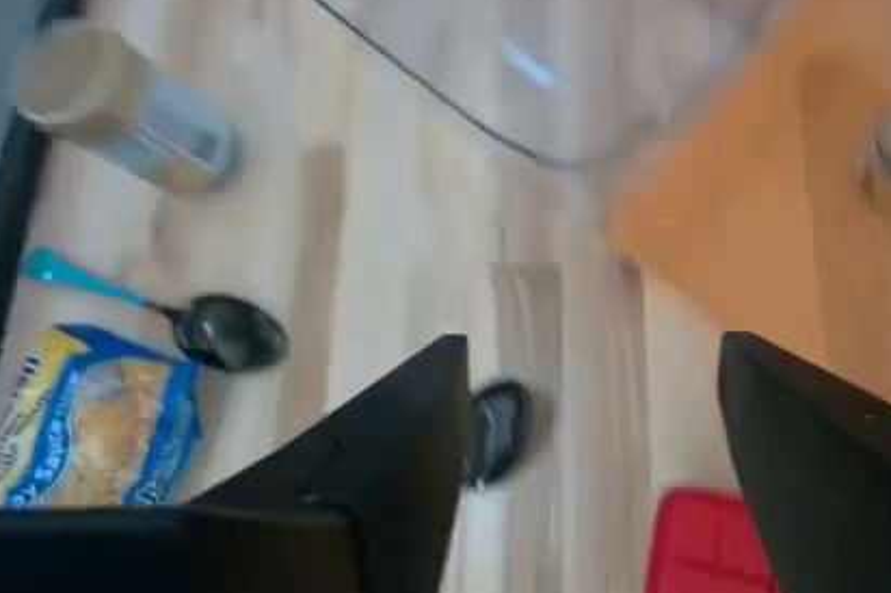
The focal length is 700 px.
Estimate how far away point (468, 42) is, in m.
0.44
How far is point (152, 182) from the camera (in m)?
0.42
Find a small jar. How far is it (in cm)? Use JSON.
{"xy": [96, 96], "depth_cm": 34.1}
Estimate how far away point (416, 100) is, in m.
0.43
